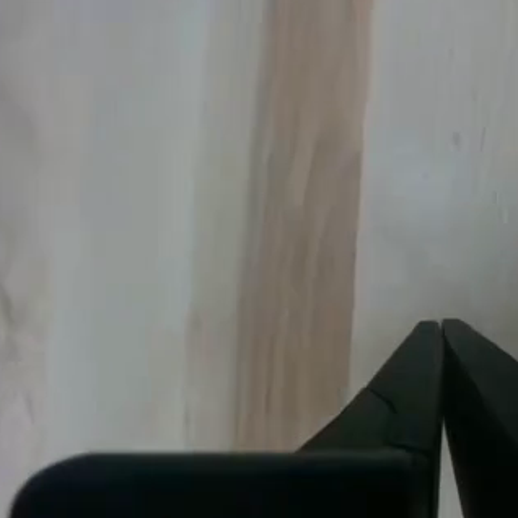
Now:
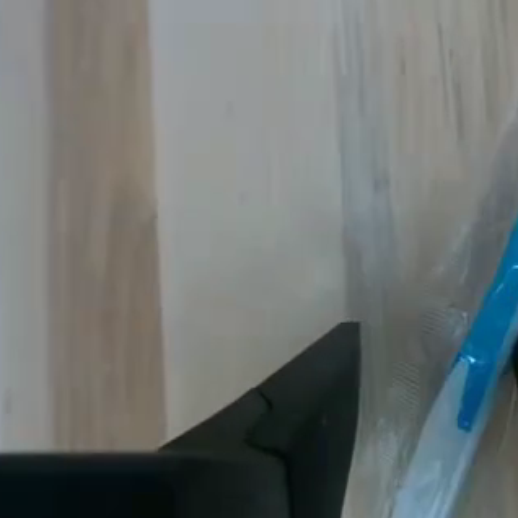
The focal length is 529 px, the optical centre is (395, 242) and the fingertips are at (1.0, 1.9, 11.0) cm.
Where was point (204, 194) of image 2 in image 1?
[412, 136]
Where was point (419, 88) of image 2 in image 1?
out of view
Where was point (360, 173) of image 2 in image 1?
out of view
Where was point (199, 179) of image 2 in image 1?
[409, 121]
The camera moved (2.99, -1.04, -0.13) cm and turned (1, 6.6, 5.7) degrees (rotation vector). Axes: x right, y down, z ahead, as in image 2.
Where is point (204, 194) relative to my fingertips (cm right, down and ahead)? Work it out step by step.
In image 1: (412, 136)
Lens distortion: small
Without the rotation = (412, 136) rotated by (-1, -6.6, -5.7) degrees = (341, 147)
Disparity in x = 341 - 204 = 137 px
Pixels from centre = 341 - 395 = -54 px
Depth = (focal length * move right - pixels from centre * move ahead) / disparity = (529 * 2.99 - (-54) * (-0.13)) / 137 = (1581.71 - 7.02) / 137 = 1574.69 / 137 = 11.5 cm
Right of the camera = (x - centre x) * depth / focal length = (204 - 395) * 11.5 / 529 = -4.2 cm
Down from the camera = (y - centre y) * depth / focal length = (194 - 242) * 11.5 / 529 = -1.0 cm
From the fingertips = (right, down, depth) - fingertips = (-4.2, -1.0, 11.5) - (1.0, 1.9, 11.0) = (-5.2, -2.9, 0.5) cm
If I closed now, would that point be between the fingertips? no
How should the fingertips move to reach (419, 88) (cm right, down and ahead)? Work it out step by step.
In image 1: out of view, so can't triangulate
Estimated depth: about 10.8 cm
Right of the camera = (x - centre x) * depth / focal length = (419 - 395) * 10.8 / 529 = 0.5 cm
Down from the camera = (y - centre y) * depth / focal length = (88 - 242) * 10.8 / 529 = -3.1 cm
From the fingertips = (right, down, depth) - fingertips = (0.5, -3.1, 10.8) - (1.0, 1.9, 11.0) = (-0.5, -5.0, -0.2) cm
If I closed now, would that point be between the fingertips? no
